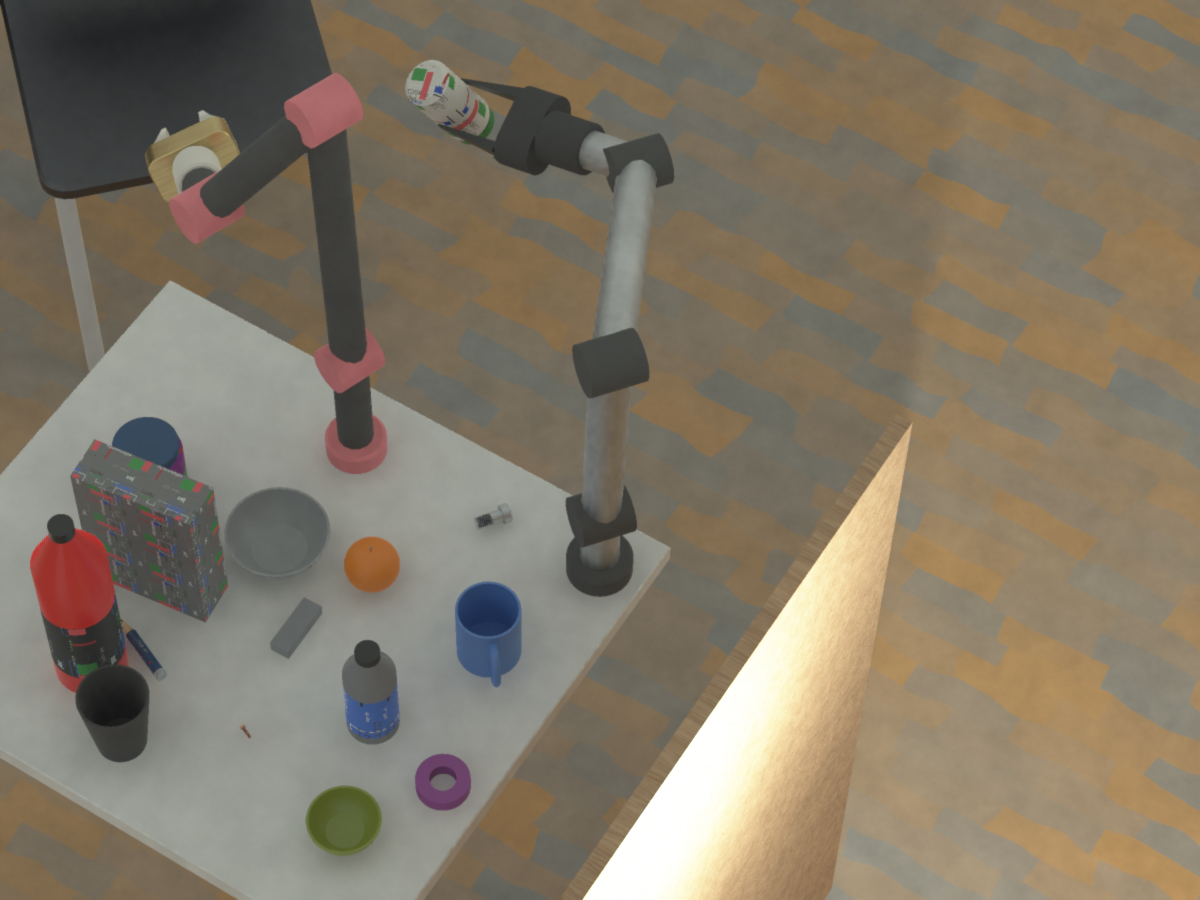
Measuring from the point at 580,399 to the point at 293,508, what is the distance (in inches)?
39.33

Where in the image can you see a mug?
(488,630)

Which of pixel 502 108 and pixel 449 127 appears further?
pixel 502 108

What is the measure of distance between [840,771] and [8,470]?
1112 millimetres

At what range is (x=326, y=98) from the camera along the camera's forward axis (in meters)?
3.51

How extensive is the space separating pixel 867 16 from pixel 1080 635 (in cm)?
120.3

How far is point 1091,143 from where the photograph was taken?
5225 millimetres

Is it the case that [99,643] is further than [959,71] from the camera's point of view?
No

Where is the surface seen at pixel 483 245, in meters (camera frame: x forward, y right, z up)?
(5.092, -0.182, 0.320)

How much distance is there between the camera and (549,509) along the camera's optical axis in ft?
13.25

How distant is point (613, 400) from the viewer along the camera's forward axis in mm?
3623

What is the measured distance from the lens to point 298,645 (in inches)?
154.49

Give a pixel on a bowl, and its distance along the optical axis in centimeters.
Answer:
[277, 532], 400.8 centimeters

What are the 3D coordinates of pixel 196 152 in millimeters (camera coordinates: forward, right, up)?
(3774, -467, 345)

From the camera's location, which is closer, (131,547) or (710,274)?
(131,547)

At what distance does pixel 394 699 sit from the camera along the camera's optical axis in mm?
3798

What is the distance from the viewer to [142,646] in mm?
3904

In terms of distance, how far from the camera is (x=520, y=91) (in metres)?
3.95

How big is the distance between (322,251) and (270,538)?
0.45 meters
